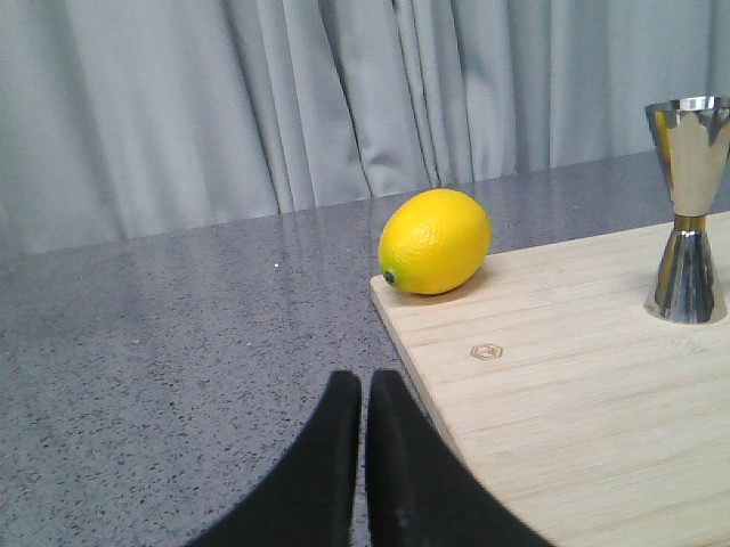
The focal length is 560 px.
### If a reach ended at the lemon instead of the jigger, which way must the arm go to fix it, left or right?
Right.

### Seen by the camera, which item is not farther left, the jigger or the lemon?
The jigger.

